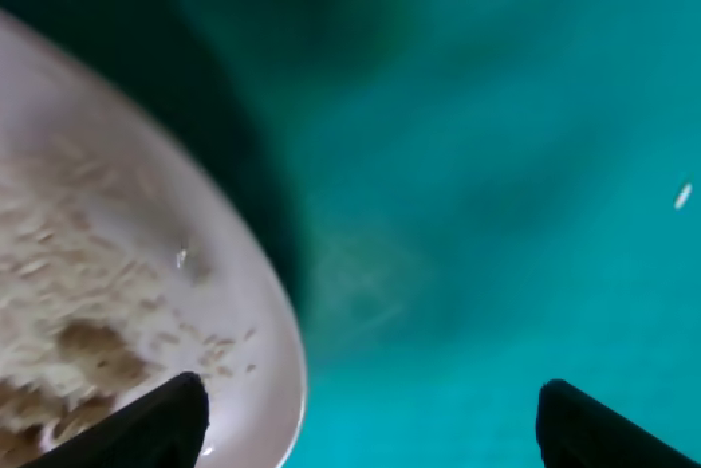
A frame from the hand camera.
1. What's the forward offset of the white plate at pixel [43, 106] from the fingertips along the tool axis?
Approx. 1.5 cm.
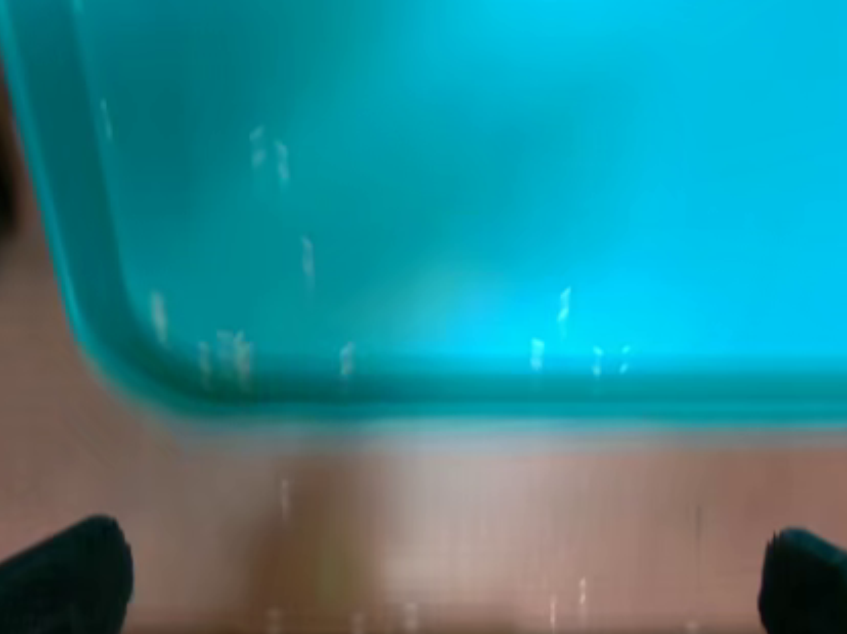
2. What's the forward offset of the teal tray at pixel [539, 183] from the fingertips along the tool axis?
Approx. 14.0 cm.
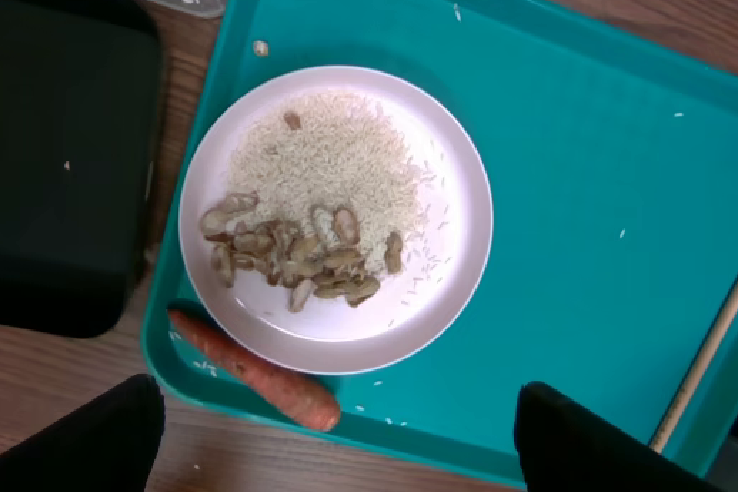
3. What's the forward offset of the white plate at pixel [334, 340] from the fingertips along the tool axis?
Approx. 17.6 cm.
